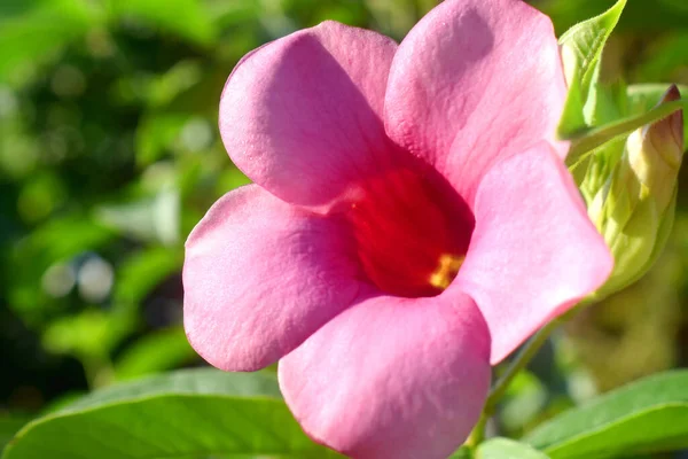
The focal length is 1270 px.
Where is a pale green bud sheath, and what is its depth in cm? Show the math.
Location: (641, 197)
Edge pixels: (611, 292), (673, 85)
Size in the image = √((673 - 611)² + (292 - 85)²) = 216 px
True size ≈ 3.2 cm
Depth = focal length × true size / size in the image = 1270 × 3.2 / 216 = 18.8 cm
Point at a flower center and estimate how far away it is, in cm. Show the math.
Location: (409, 231)
Edge pixels: (393, 170), (427, 295)
Size in the image = √((427 - 393)² + (295 - 170)²) = 130 px
True size ≈ 2.2 cm
Depth = focal length × true size / size in the image = 1270 × 2.2 / 130 = 21.5 cm
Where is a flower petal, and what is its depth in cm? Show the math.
Location: (531, 248)
Edge pixels: (508, 354), (545, 142)
Size in the image = √((545 - 508)² + (354 - 142)²) = 215 px
True size ≈ 2.8 cm
Depth = focal length × true size / size in the image = 1270 × 2.8 / 215 = 16.5 cm
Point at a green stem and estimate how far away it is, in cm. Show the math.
Location: (515, 370)
Edge pixels: (466, 443), (591, 296)
Size in the image = √((591 - 466)² + (443 - 296)²) = 193 px
True size ≈ 3.3 cm
Depth = focal length × true size / size in the image = 1270 × 3.3 / 193 = 21.7 cm
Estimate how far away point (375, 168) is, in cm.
20.6
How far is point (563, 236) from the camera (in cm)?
16.3
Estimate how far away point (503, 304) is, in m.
0.168
